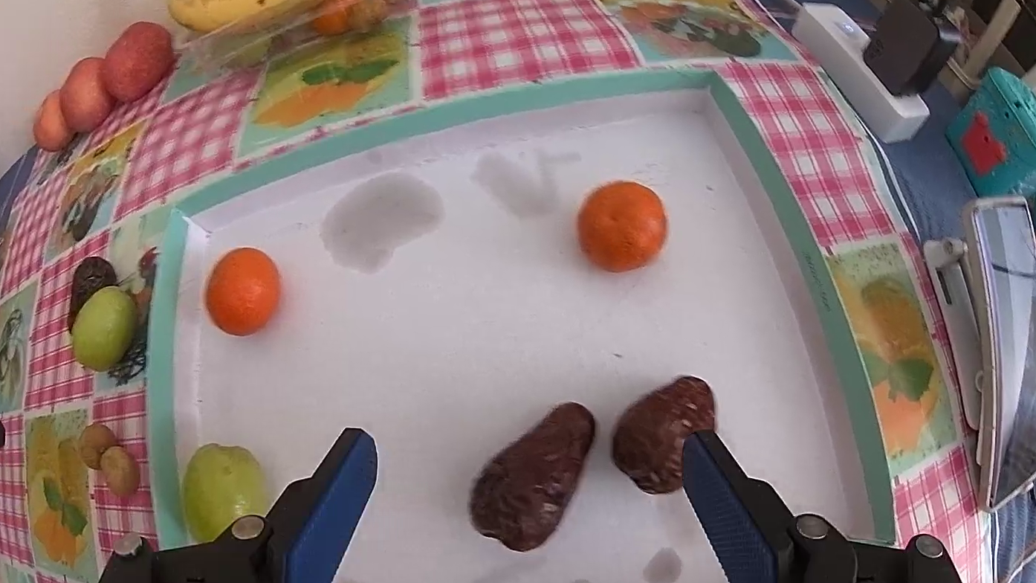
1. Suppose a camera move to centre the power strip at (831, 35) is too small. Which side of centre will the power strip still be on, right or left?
right
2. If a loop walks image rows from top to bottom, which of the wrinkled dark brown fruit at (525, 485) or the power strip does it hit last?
the wrinkled dark brown fruit
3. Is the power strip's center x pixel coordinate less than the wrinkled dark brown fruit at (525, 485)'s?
no
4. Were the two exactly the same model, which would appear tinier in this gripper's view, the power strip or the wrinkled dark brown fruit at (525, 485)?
the power strip
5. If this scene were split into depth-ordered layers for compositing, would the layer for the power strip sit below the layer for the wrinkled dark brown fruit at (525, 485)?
yes
